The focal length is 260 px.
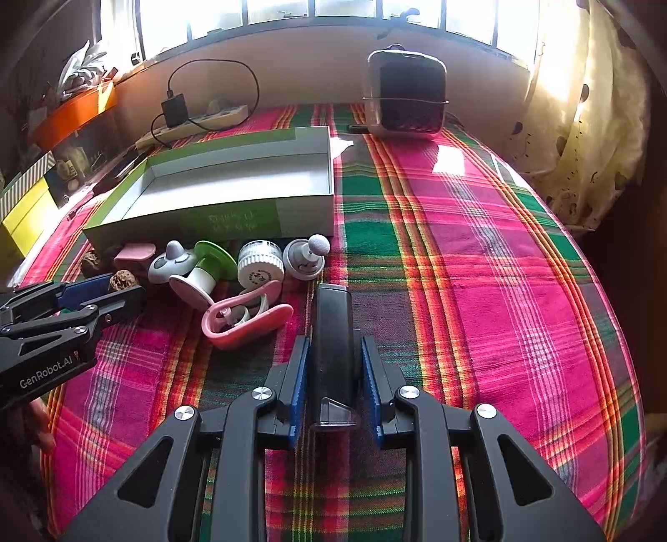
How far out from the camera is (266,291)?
136mm

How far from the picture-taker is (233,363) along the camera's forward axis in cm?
12.3

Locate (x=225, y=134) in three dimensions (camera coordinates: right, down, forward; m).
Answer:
(-0.178, -0.243, 0.354)

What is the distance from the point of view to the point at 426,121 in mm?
281

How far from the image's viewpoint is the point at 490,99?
1.363 ft

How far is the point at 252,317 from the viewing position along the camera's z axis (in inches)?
5.15

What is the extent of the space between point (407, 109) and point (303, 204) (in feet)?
0.772

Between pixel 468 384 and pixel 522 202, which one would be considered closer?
pixel 468 384

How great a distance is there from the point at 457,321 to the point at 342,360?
0.254ft

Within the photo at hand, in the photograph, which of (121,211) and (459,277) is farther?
(121,211)

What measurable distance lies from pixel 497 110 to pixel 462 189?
18.70 inches

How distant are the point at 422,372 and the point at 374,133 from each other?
30.8cm

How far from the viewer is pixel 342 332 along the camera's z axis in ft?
0.360

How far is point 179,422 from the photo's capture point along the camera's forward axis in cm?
5.7

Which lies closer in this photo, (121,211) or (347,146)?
(121,211)

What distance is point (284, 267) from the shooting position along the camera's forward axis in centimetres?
14.8

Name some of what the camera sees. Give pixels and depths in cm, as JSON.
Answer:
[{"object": "dark bar", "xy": [332, 334], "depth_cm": 10.9}]

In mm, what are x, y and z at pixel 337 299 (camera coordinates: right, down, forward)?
(3, 9, 120)
